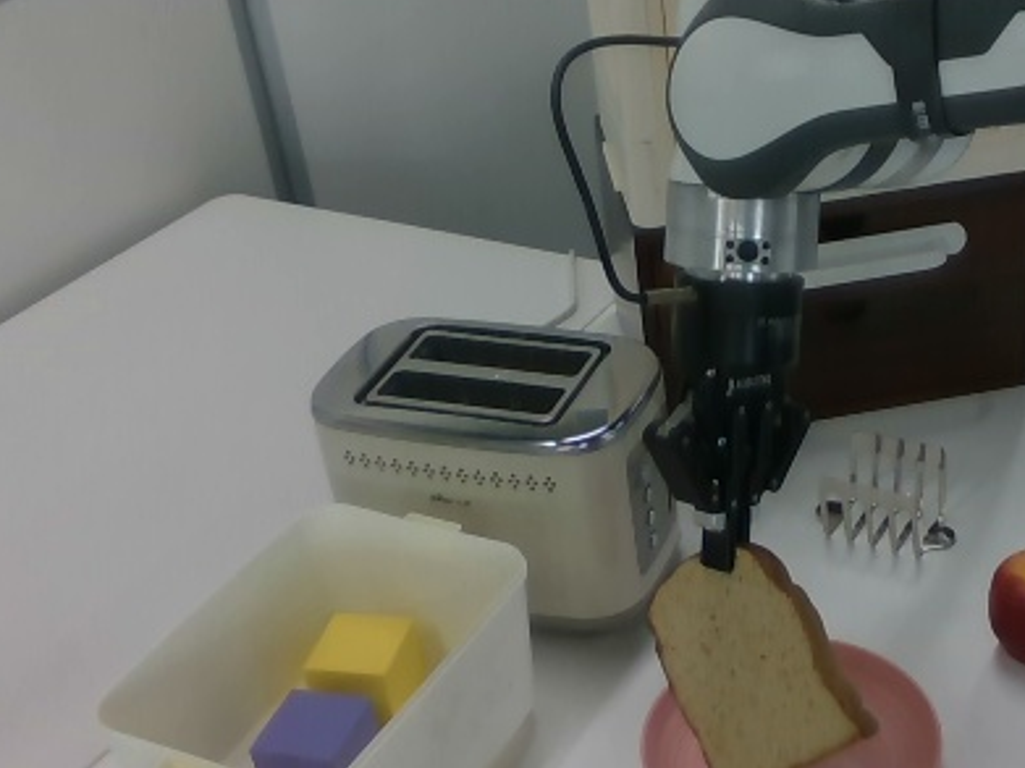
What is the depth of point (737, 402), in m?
0.915
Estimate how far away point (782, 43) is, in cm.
72.7
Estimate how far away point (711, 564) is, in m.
0.945
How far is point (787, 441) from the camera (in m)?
0.963
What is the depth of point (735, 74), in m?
0.737
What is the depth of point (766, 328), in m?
0.894
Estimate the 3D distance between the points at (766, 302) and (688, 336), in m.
0.050
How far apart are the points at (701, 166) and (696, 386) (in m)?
0.170
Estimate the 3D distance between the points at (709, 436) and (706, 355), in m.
0.049
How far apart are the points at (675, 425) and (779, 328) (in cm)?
8.0
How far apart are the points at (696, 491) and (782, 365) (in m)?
0.087
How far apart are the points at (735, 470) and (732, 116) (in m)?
0.251
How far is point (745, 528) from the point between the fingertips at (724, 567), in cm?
2.9
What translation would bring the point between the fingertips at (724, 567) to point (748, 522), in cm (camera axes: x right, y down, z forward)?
1.4, -2.7, -0.8
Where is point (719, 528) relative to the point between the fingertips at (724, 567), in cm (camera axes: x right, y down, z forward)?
-0.4, -2.5, -2.1
